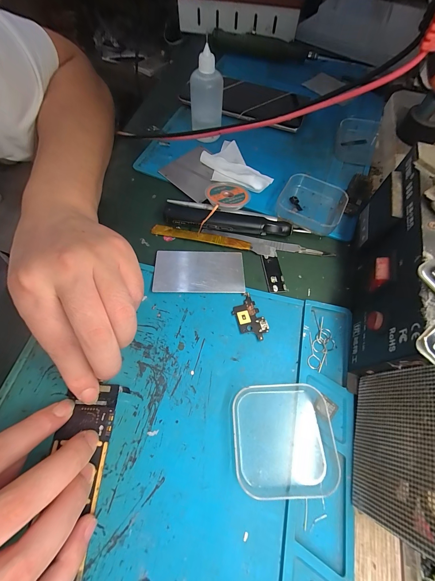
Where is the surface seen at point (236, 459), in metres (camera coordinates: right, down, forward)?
(0.013, 0.113, 0.170)

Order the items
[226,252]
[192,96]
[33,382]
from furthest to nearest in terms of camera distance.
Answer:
[192,96] > [226,252] > [33,382]

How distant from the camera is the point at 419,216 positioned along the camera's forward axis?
16.0 centimetres

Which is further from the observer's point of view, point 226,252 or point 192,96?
point 192,96

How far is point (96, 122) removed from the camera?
0.869 ft

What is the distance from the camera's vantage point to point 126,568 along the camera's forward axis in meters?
0.144

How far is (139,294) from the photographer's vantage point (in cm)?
18.5

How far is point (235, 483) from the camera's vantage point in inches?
6.46

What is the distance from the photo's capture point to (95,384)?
0.577 feet

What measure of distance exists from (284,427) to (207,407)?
0.180 feet

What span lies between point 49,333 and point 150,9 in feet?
3.698

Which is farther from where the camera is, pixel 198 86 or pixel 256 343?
pixel 198 86

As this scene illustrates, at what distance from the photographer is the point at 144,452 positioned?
16.9 centimetres

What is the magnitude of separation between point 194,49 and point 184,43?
4.7 centimetres

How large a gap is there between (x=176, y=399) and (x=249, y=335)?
7.4 cm

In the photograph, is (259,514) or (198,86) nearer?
(259,514)

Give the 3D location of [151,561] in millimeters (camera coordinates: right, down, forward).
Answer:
(-38, 156, 146)

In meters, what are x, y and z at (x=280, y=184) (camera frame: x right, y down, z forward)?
(0.070, -0.119, 0.283)

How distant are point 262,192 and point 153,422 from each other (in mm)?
238

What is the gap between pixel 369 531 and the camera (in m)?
0.160

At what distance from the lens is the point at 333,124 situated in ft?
1.039

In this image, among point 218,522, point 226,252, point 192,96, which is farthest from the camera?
point 192,96

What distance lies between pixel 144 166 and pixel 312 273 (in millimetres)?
216
